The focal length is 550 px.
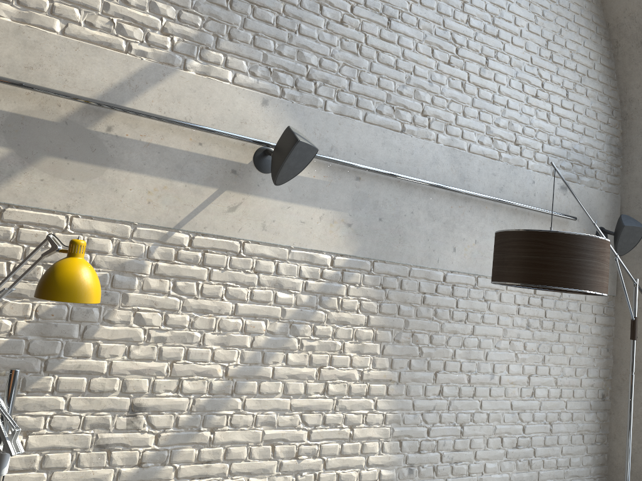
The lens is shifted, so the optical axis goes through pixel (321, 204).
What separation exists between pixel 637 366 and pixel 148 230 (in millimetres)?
3587

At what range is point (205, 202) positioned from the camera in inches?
108

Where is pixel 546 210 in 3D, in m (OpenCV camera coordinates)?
(1.57, 0.04, 3.87)

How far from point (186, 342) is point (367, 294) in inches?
41.5

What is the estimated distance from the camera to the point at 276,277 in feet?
9.55

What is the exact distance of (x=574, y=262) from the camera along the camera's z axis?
8.53 ft

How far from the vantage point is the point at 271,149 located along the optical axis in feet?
9.64

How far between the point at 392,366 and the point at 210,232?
1.34 m

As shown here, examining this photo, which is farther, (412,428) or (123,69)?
(412,428)

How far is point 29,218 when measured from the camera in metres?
2.37

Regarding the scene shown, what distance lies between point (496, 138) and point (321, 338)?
6.01 feet

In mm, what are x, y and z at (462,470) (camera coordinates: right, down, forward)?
(874, 1644, 3431)

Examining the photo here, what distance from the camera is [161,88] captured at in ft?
8.80

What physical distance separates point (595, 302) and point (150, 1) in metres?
3.66

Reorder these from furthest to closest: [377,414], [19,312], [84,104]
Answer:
[377,414]
[84,104]
[19,312]

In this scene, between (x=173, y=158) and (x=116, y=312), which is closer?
(x=116, y=312)

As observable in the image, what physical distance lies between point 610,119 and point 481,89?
1376mm

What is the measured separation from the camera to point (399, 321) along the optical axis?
327 cm

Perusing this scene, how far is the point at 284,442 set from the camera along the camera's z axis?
2884 mm

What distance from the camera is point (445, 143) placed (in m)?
3.54

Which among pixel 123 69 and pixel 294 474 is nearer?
pixel 123 69

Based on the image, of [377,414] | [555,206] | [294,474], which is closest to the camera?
[294,474]

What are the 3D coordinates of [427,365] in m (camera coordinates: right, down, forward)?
(0.65, 0.98, 3.37)
